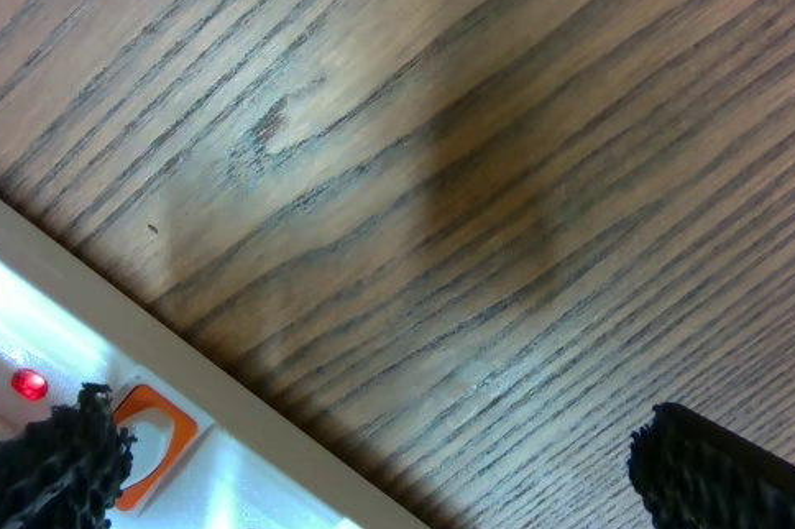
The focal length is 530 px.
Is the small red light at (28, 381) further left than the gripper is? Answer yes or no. Yes.
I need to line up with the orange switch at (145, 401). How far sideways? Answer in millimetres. Left 49 mm.
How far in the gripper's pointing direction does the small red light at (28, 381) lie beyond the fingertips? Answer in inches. 0.3 in.
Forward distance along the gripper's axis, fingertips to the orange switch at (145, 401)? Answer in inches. 0.4 in.
